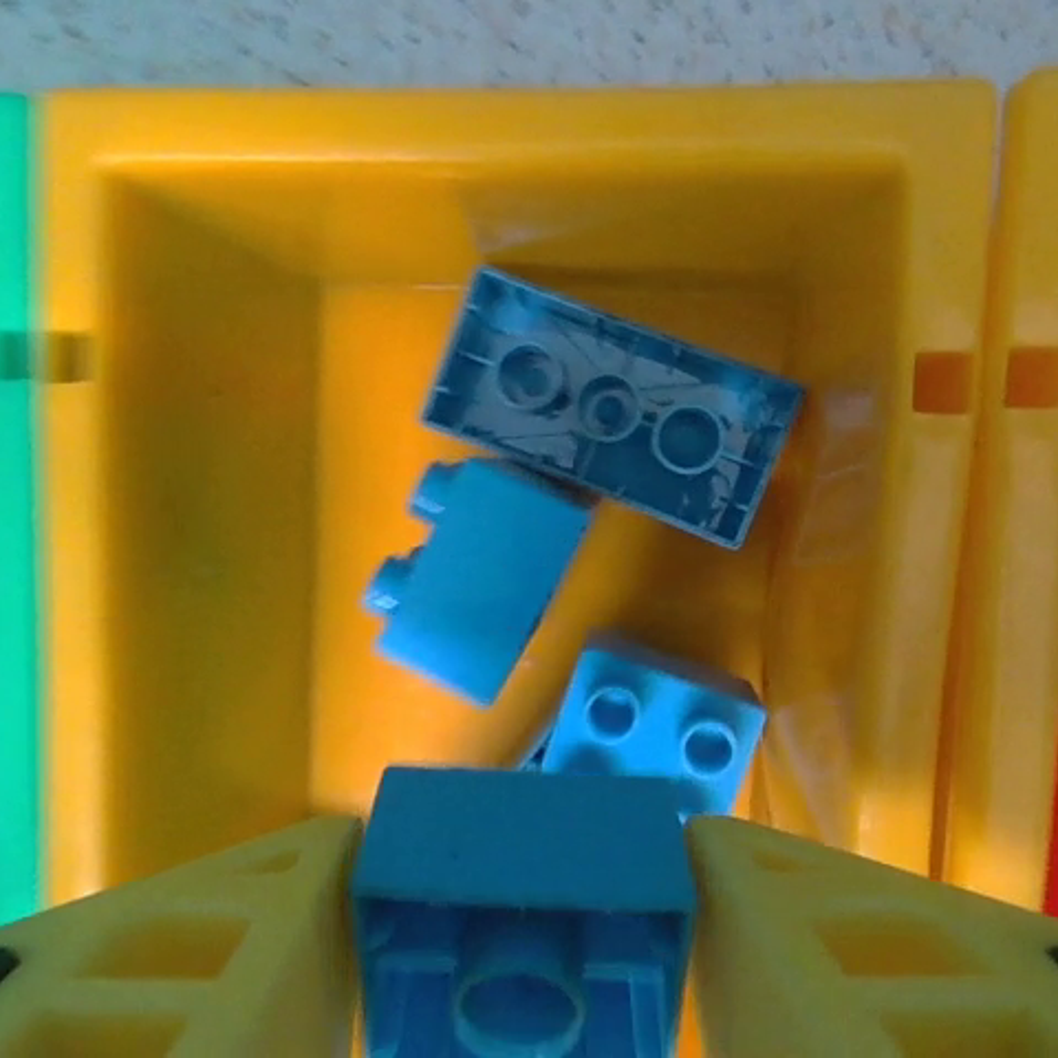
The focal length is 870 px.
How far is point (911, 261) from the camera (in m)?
0.10
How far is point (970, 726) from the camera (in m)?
0.10
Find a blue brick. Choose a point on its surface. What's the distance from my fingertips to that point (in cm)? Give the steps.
Where the fingertips would meet: at (523, 858), depth ≈ 9.3 cm
Blue brick: at (519, 937), depth ≈ 7.9 cm
Forward = object depth - fingertip depth = 7.9 - 9.3 = -1.4 cm
Right of the fingertips ≈ -0.1 cm
Down from the fingertips ≈ 0.2 cm
Straight-line distance = √(forward² + right² + down²) = √((-1.4)² + (-0.1)² + 0.2²) = 1.4 cm
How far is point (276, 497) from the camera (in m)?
0.17
